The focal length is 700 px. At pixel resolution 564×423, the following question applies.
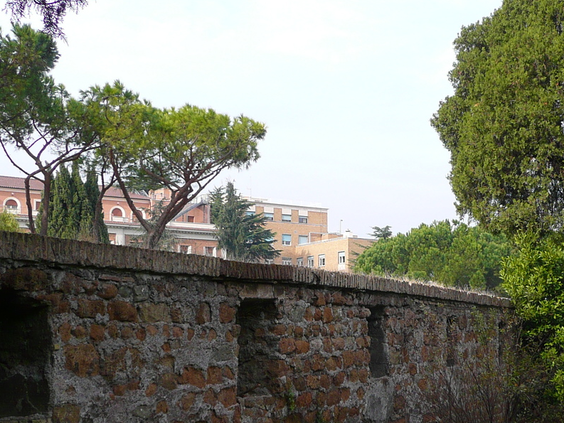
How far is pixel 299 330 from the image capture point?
6.24 m

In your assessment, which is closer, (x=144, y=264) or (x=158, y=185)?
(x=144, y=264)

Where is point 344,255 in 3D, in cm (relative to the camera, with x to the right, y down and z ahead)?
(530, 371, 5869)

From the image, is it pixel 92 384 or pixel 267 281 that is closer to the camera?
pixel 92 384

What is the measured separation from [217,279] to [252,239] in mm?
44961

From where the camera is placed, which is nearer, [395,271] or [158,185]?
[158,185]

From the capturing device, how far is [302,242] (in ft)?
220

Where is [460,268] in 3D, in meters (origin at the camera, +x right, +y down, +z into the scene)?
(11.66, 3.69, 44.65)

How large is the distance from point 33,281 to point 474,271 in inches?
1700

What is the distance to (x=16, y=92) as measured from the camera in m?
20.1

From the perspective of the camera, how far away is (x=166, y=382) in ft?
15.9

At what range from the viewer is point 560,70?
1571cm

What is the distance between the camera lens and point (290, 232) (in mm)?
66894

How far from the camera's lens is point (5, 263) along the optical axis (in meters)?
4.00

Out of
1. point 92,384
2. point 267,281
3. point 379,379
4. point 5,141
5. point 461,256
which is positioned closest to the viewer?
point 92,384

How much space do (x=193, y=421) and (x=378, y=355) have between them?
10.7ft

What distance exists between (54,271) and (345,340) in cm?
346

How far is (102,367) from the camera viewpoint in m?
4.45

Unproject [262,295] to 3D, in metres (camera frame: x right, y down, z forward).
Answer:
(-0.15, 0.69, 5.82)

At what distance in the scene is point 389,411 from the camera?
7.59 m

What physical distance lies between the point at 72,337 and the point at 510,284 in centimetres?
811

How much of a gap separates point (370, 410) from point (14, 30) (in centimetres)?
1505

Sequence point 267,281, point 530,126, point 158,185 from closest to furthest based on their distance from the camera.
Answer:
point 267,281, point 530,126, point 158,185
